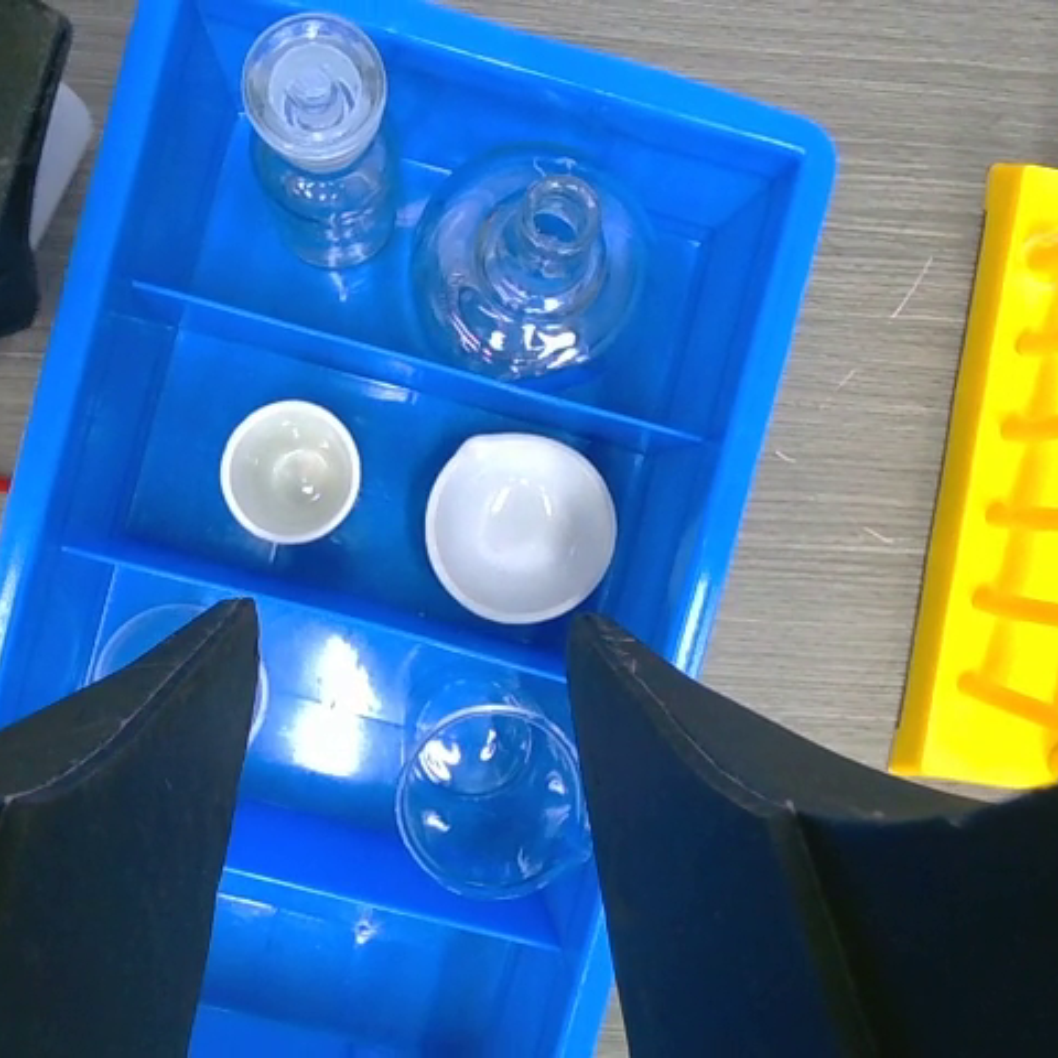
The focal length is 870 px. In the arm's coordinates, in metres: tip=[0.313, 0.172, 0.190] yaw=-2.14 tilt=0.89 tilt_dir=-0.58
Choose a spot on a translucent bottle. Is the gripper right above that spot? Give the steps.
Translucent bottle: pixel (316, 78)
Spot straight below the gripper: (411, 584)
Gap right in the image ≈ -0.025 m
Gap up in the image ≈ 0.138 m
Image right, in the arm's axes = (cos(yaw), sin(yaw)) = (cos(-2.14), sin(-2.14)) = (-0.539, -0.842)
Image up, in the arm's axes = (-sin(yaw), cos(yaw)) = (0.842, -0.539)
Move = gap right × image right + gap up × image up = -0.025 × (-0.539, -0.842) + 0.138 × (0.842, -0.539) = (0.130, -0.053) m
Goal = tip + move = (0.313, 0.172) + (0.130, -0.053) = (0.443, 0.119) m
Distance to move = √(0.130² + (-0.053)²) = 0.140 m
Lined up (within 0.02 m)? 0.140 ≥ 0.02, so no
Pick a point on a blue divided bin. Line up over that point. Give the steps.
Blue divided bin: pixel (135, 428)
Spot straight below the gripper: (411, 584)
Gap right in the image ≈ -0.095 m
Gap up in the image ≈ 0.054 m
Image right, in the arm's axes = (cos(yaw), sin(yaw)) = (cos(-2.14), sin(-2.14)) = (-0.539, -0.842)
Image up, in the arm's axes = (-sin(yaw), cos(yaw)) = (0.842, -0.539)
Move = gap right × image right + gap up × image up = -0.095 × (-0.539, -0.842) + 0.054 × (0.842, -0.539) = (0.097, 0.051) m
Goal = tip + move = (0.313, 0.172) + (0.097, 0.051) = (0.410, 0.223) m
Distance to move = √(0.097² + 0.051²) = 0.110 m
Lined up already (within 0.02 m)? 0.110 ≥ 0.02, so no
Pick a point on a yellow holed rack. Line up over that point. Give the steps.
Yellow holed rack: pixel (1017, 673)
Spot straight below the gripper: (411, 584)
Gap right in the image ≈ 0.225 m
Gap up in the image ≈ -0.033 m
Image right, in the arm's axes = (cos(yaw), sin(yaw)) = (cos(-2.14), sin(-2.14)) = (-0.539, -0.842)
Image up, in the arm's axes = (-sin(yaw), cos(yaw)) = (0.842, -0.539)
Move = gap right × image right + gap up × image up = 0.225 × (-0.539, -0.842) + (-0.033) × (0.842, -0.539) = (-0.149, -0.172) m
Goal = tip + move = (0.313, 0.172) + (-0.149, -0.172) = (0.164, 0.000) m
Distance to move = √((-0.149)² + (-0.172)²) = 0.228 m
Lined up already (within 0.02 m)? 0.228 ≥ 0.02, so no
